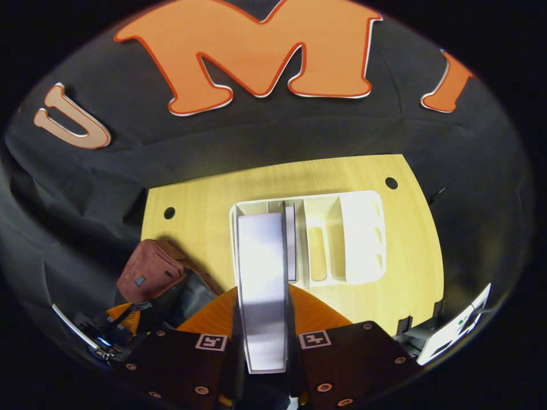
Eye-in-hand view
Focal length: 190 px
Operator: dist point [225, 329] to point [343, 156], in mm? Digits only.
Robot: 693
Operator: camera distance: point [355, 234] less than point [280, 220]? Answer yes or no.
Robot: No
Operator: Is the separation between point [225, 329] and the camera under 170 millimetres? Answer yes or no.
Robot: Yes
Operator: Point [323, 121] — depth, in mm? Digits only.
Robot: 357
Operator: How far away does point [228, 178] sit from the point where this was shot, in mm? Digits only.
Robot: 666
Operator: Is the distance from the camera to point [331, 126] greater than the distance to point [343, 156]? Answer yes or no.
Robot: No
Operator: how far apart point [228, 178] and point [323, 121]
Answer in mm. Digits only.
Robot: 426
